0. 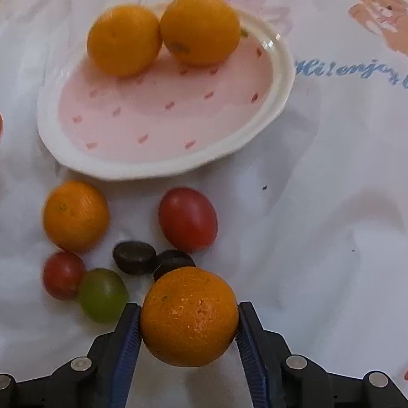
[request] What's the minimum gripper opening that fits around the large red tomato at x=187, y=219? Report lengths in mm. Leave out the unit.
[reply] 32
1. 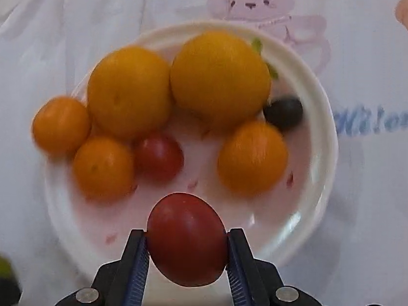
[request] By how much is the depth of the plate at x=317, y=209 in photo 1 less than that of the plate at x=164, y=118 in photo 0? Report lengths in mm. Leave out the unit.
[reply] 49
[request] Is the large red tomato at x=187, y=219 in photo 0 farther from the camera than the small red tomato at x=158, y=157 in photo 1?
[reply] No.
